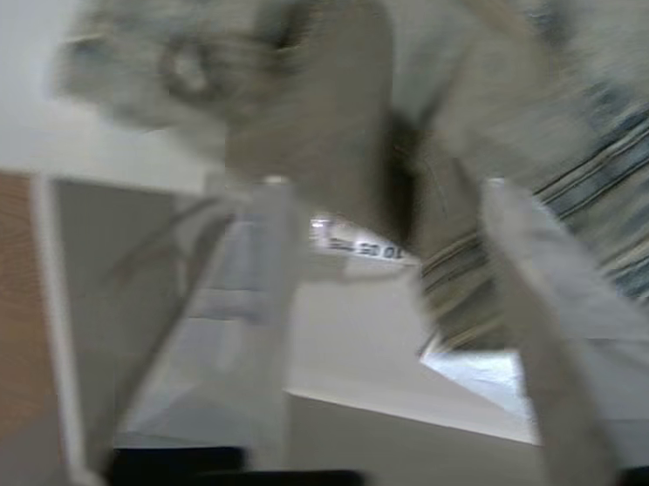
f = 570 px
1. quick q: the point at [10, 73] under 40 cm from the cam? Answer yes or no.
Yes
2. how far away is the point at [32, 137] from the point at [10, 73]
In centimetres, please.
Straight line: 3.8 cm.
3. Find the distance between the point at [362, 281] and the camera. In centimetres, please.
The point at [362, 281] sits about 51.8 cm away.
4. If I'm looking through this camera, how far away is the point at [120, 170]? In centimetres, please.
Maybe 31.7 cm.
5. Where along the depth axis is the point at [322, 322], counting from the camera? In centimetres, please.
Roughly 54.3 cm from the viewpoint.
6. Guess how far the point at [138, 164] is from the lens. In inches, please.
That's 12.4 in.
